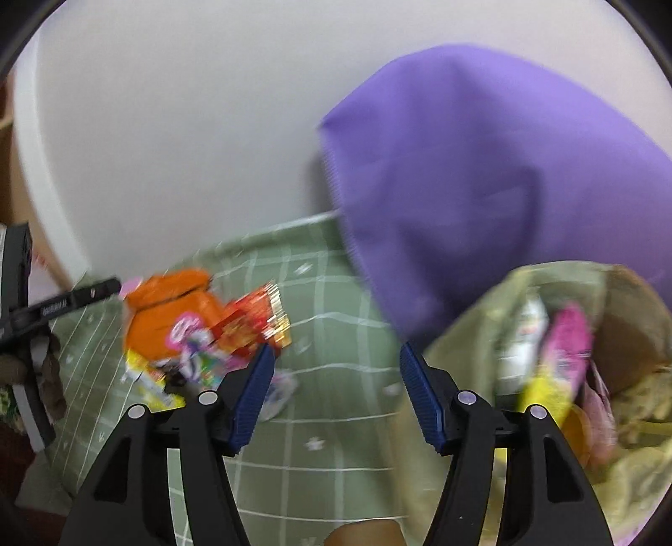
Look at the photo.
**what is distance of the spot at (x=244, y=100) to the camera
Measure in cm.**
23.5

**Give the depth of the spot at (x=451, y=87) relative to the camera. Measure in cm.**
17.9

**What's the depth of the spot at (x=258, y=206) in this frame in cm?**
32.7

**which one is more distant the spot at (x=427, y=253) or the spot at (x=547, y=211)**
spot at (x=427, y=253)

**what is distance of the spot at (x=245, y=198) to the camera
Measure in cm.**
31.9

**Find the depth of the spot at (x=326, y=345). Measure in cm.**
23.6

